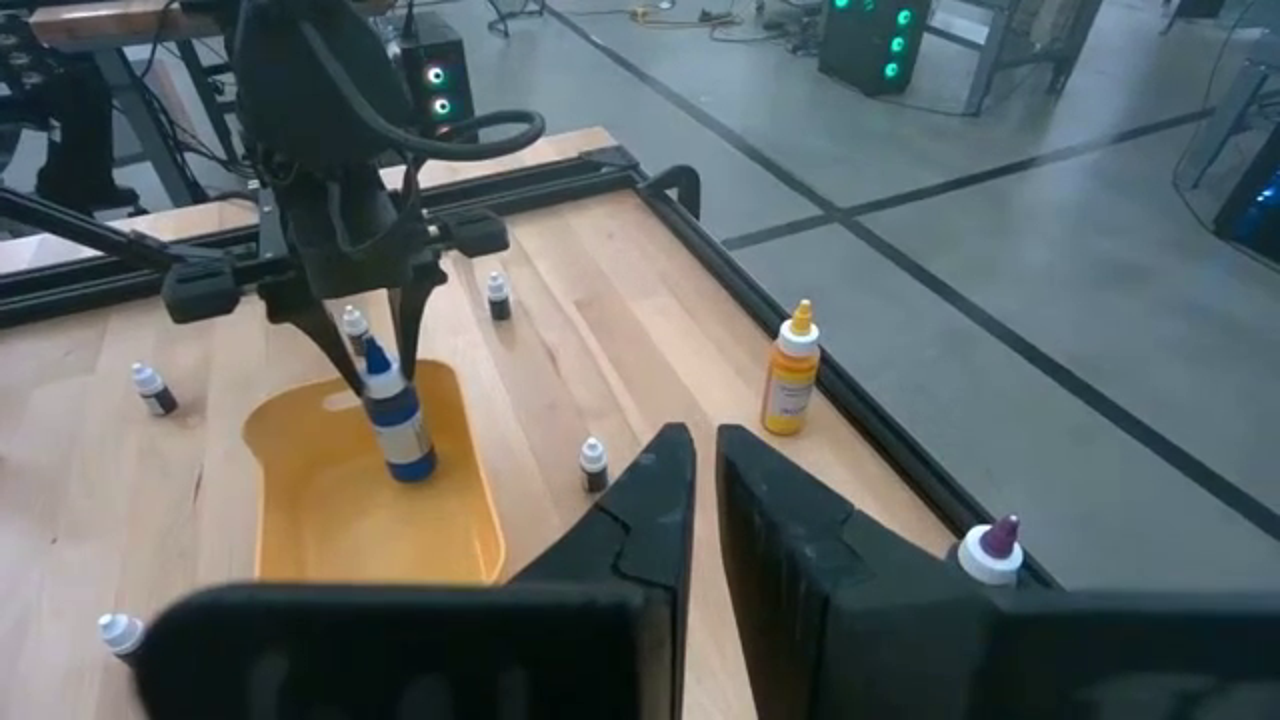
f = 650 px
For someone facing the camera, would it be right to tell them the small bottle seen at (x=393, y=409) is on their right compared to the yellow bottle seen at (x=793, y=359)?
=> Yes.
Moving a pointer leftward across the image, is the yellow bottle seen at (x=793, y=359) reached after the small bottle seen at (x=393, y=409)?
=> No.
